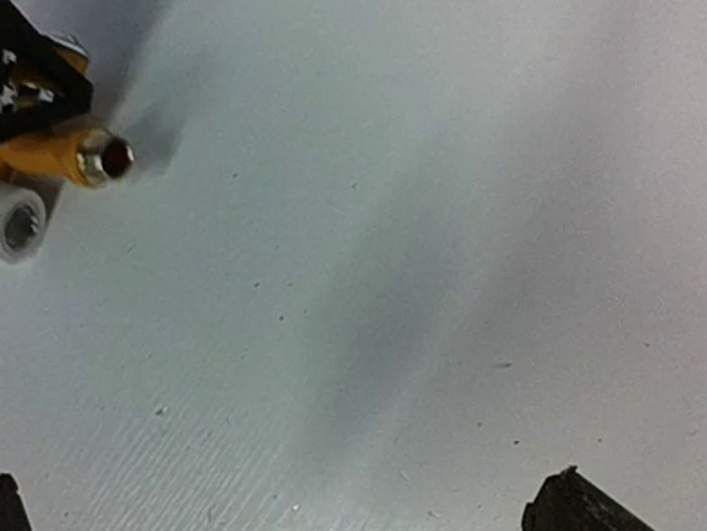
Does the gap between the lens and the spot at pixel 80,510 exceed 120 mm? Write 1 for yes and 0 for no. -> 1
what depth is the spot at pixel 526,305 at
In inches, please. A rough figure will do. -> Somewhere near 9 in.
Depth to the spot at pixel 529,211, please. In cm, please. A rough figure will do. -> Looks like 25 cm.
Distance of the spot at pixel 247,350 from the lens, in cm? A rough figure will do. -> Depth: 25 cm.
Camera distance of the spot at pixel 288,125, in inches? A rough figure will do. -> Depth: 11 in.
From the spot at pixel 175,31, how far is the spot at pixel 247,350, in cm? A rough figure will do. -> About 17 cm apart.
